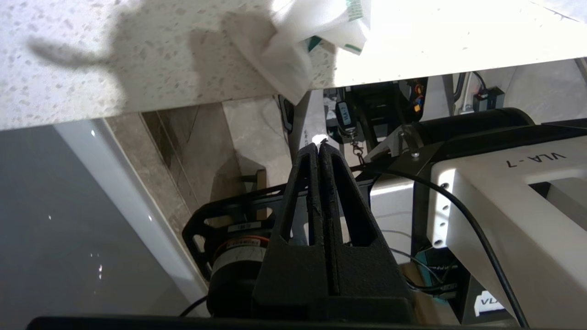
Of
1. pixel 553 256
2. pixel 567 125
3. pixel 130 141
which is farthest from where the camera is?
pixel 130 141

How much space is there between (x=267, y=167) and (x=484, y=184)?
113.8cm

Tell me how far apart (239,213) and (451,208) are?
0.260m

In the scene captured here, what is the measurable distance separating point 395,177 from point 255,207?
0.169m

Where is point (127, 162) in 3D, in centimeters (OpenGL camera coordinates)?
(-32.1, 1.0, -56.6)

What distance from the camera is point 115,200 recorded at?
0.598m

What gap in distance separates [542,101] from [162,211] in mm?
1540

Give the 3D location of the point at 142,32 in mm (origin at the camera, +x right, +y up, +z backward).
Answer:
(-100, 88, -194)

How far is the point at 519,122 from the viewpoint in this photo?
0.423 m

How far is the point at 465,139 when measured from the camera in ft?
1.271

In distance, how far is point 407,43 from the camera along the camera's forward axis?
8.39 inches

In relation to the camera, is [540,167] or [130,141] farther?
[130,141]

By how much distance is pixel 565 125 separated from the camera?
0.374 m

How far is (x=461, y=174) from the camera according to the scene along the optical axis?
337mm

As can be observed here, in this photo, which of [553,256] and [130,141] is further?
[130,141]

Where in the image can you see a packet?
(312, 41)

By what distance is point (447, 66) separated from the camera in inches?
8.96

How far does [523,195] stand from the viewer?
0.290 metres
